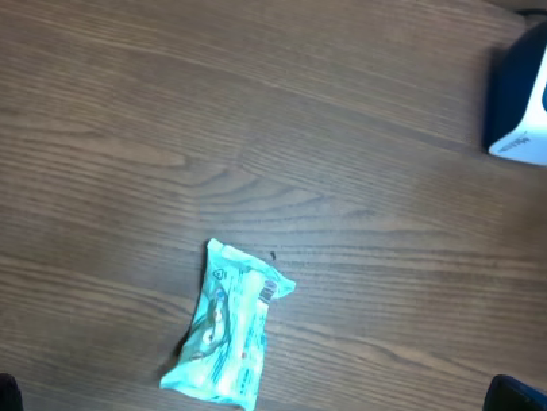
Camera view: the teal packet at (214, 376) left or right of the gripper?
left
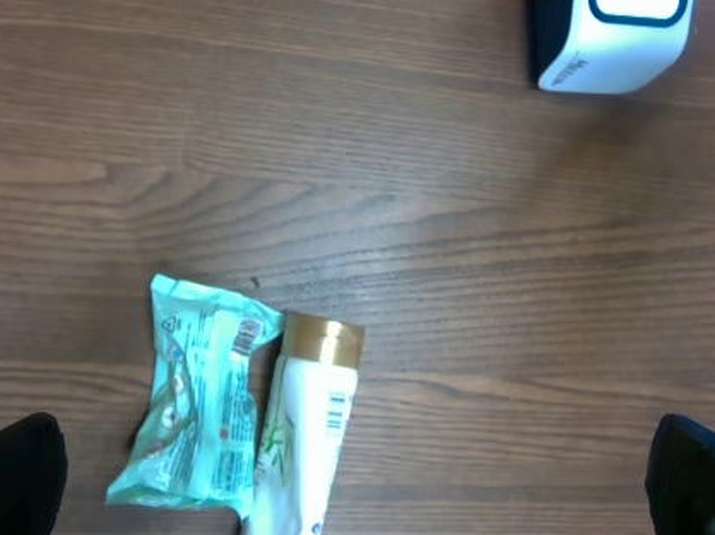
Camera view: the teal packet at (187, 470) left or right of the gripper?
left
